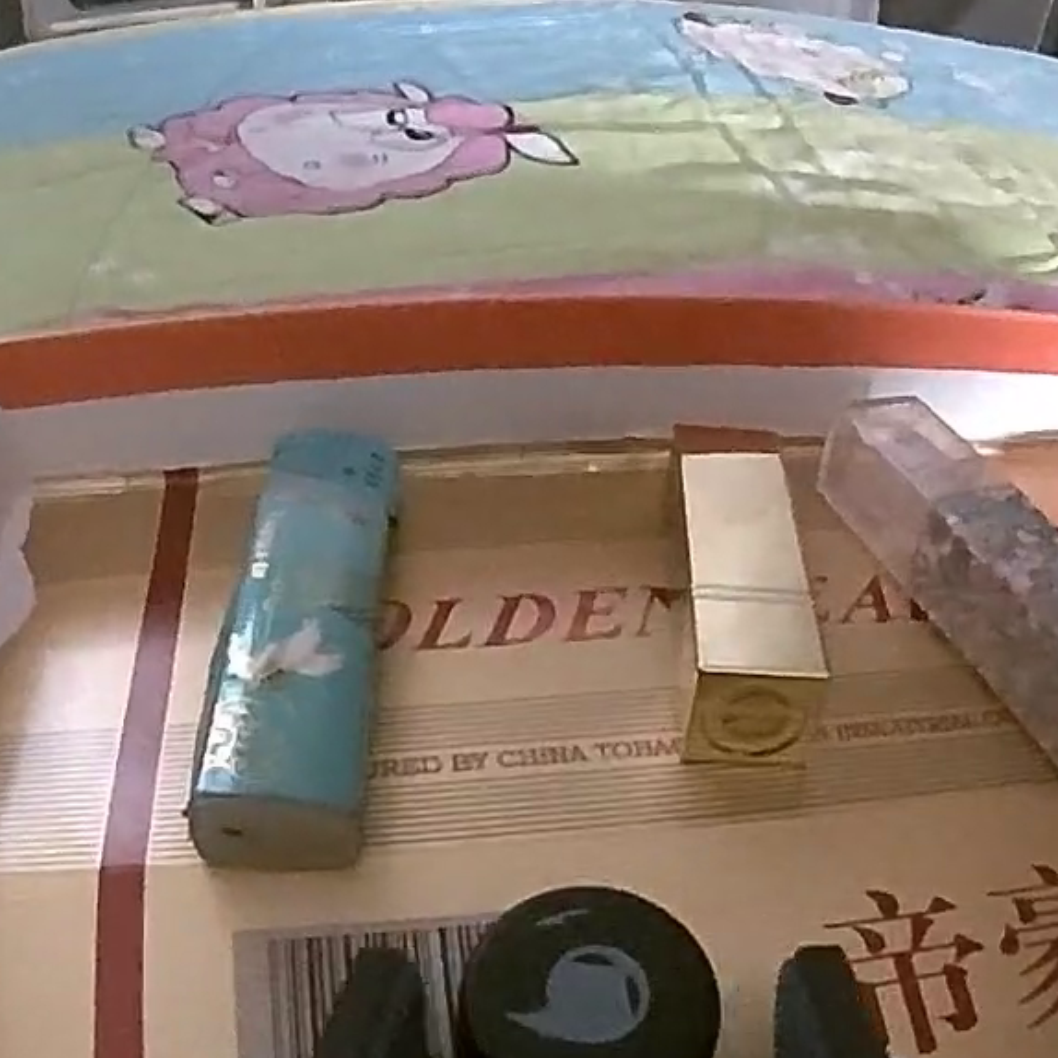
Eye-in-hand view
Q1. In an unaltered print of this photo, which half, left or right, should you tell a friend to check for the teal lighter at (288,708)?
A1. left

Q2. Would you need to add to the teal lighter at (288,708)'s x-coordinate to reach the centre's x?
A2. yes

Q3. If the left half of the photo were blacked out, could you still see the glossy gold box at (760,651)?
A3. yes

